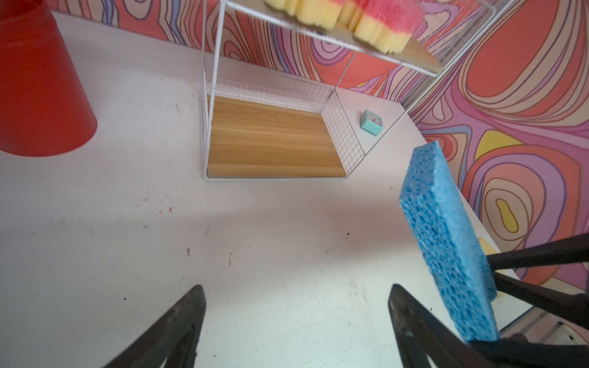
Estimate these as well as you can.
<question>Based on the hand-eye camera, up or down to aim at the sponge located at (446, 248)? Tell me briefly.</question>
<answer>In the picture, up.</answer>
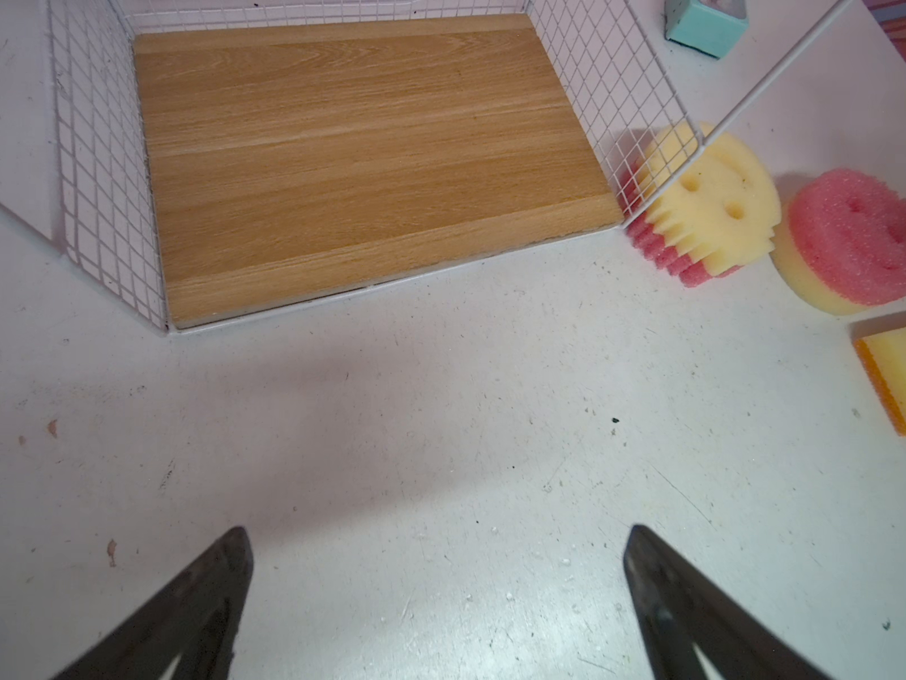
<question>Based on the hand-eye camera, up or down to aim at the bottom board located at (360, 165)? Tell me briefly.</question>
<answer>In the picture, up.</answer>
